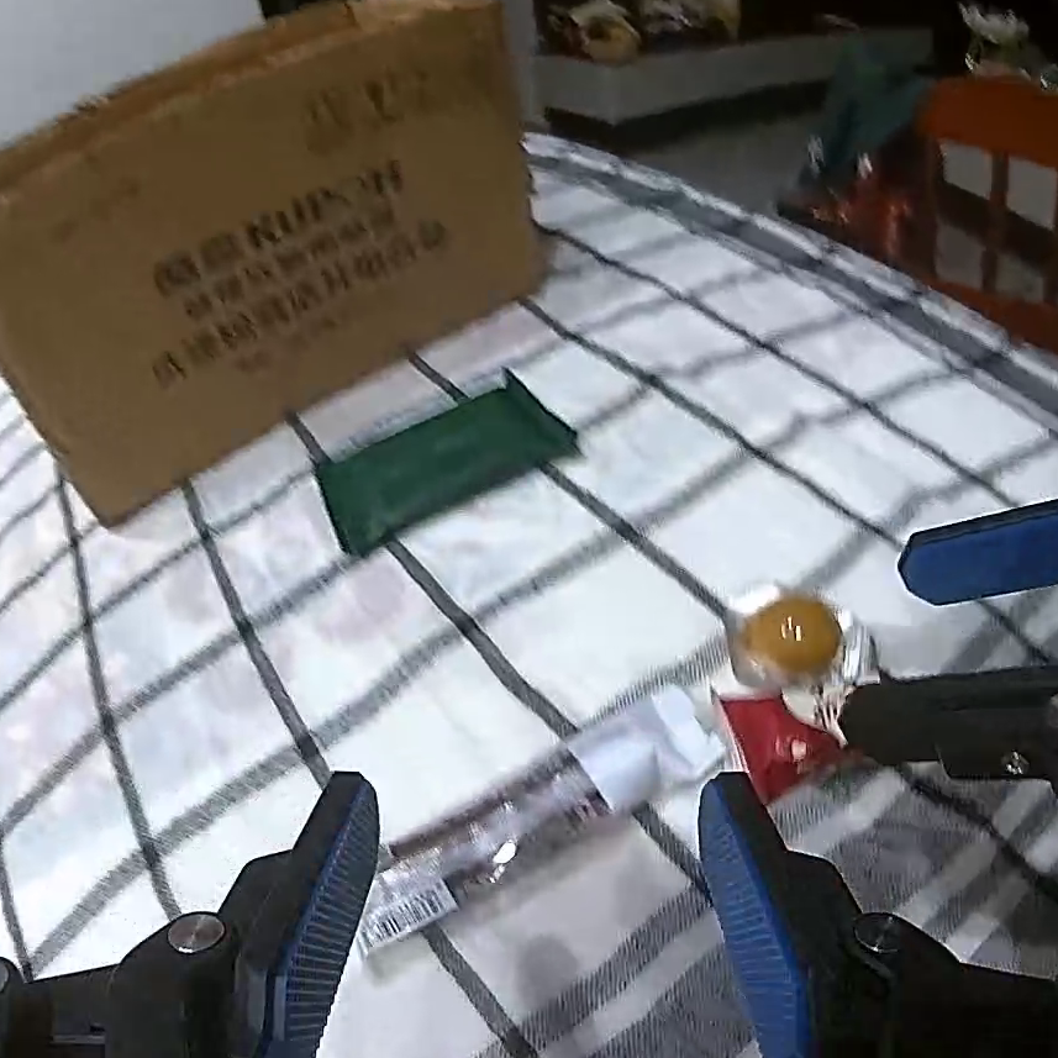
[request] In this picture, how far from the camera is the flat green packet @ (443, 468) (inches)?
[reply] about 10.5 in
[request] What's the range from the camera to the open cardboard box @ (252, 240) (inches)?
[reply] about 9.6 in
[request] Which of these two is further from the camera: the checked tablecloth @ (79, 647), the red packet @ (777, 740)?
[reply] the checked tablecloth
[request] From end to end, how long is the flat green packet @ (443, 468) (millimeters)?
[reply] about 90 mm
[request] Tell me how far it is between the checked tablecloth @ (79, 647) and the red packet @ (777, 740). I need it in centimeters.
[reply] about 24.4 cm
